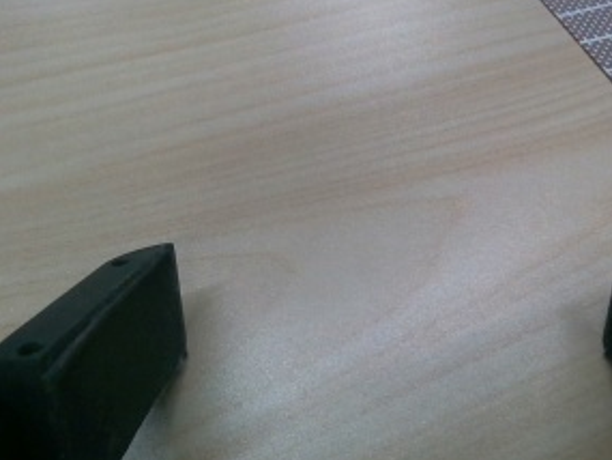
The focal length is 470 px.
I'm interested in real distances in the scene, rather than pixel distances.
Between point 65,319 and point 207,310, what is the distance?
0.137 feet

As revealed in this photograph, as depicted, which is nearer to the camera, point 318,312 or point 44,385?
point 44,385

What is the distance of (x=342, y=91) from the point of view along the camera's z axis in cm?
13.1

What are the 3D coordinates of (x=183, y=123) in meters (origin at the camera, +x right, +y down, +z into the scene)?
(-0.033, -0.029, 0.129)

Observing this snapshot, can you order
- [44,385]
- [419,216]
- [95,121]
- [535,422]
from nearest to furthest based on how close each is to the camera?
[44,385]
[535,422]
[419,216]
[95,121]

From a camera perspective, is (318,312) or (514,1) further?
(514,1)

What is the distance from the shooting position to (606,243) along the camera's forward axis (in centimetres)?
10.3

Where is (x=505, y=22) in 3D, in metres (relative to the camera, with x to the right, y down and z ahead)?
(0.062, -0.065, 0.140)

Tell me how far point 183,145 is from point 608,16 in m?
0.14

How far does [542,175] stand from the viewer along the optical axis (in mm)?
113

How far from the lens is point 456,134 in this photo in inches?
4.76

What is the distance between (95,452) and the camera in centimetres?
6.3

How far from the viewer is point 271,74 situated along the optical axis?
0.445 ft

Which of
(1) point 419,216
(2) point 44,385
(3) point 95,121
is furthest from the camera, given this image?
(3) point 95,121

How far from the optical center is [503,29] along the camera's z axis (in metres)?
0.14

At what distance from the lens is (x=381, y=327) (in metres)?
0.10

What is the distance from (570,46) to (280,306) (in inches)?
4.54

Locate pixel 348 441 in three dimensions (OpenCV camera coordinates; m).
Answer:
(0.008, 0.041, 0.089)

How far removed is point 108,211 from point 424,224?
0.08 meters

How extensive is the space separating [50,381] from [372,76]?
11.0 cm

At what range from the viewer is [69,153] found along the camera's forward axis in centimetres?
12.7

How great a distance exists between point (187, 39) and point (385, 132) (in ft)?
0.23

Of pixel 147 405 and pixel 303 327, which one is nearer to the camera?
pixel 147 405
